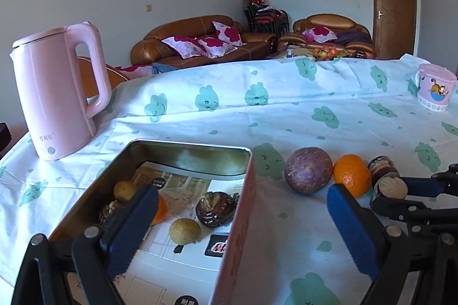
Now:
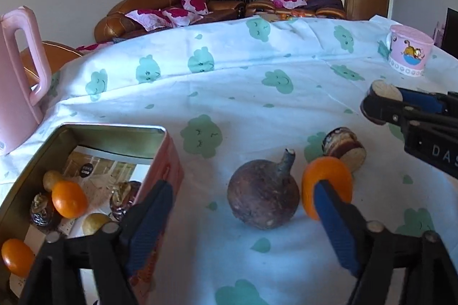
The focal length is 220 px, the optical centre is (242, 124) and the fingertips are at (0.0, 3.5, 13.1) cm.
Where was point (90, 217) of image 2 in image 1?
[181, 221]
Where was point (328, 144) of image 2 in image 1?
[371, 168]
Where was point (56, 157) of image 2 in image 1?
[127, 169]
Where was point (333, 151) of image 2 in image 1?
[375, 173]
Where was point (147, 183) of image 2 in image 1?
[244, 191]
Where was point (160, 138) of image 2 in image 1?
[245, 157]
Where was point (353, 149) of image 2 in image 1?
[390, 172]
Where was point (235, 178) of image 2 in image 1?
[300, 195]
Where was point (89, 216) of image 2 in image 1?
[178, 220]
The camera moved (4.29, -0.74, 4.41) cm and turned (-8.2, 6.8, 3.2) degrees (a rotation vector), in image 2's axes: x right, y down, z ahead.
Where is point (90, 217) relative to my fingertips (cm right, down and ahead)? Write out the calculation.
In image 1: (181, 221)
Lens distortion: too large to triangulate
Depth ≈ 12.6 cm
Right of the camera ≈ -11.4 cm
Down from the camera ≈ 7.0 cm
From the fingertips = (right, down, depth) - fingertips = (-11.4, 7.0, 12.6) - (0.0, 3.5, 13.1) = (-11.4, 3.5, -0.5) cm
Between the fingers? no
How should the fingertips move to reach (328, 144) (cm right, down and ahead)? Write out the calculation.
In image 1: (371, 168)
Lens distortion: too large to triangulate
Depth ≈ 18.5 cm
Right of the camera ≈ 7.7 cm
Down from the camera ≈ 1.7 cm
From the fingertips = (right, down, depth) - fingertips = (7.7, 1.7, 18.5) - (0.0, 3.5, 13.1) = (7.7, -1.8, 5.4) cm
Between the fingers? no
